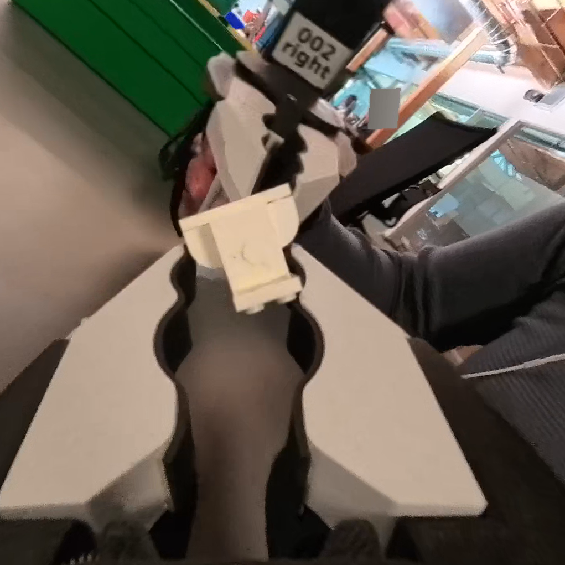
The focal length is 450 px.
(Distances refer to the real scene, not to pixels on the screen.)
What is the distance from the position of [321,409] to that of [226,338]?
0.202 meters

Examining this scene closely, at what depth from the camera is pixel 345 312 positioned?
0.103 m

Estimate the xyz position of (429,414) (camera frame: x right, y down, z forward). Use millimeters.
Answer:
(25, 23, 79)

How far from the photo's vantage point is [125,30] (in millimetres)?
418

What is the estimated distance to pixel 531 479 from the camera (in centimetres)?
7.0

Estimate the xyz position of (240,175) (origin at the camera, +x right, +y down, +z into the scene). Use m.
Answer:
(-0.016, -0.039, 0.167)

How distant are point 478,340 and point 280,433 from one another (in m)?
0.262

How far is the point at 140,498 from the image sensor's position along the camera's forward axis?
2.54 inches

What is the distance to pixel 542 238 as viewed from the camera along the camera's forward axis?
39.0 cm

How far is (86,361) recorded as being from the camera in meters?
0.084

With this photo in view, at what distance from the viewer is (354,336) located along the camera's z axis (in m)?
0.096

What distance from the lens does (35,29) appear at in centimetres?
40.4

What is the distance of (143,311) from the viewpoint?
9.9 cm

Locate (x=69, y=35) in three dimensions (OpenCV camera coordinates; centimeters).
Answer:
(-20.8, -23.8, 42.2)
